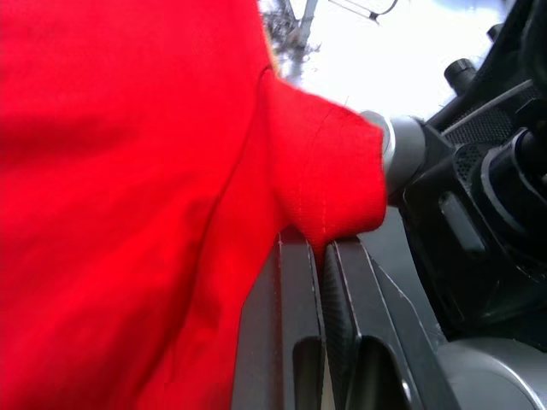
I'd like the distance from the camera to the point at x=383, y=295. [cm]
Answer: 7
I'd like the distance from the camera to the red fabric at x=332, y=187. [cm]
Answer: 8
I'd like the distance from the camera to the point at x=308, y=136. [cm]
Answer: 9
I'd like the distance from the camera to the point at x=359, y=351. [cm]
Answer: 6
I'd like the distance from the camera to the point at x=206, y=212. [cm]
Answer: 13
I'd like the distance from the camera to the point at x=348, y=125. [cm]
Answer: 9
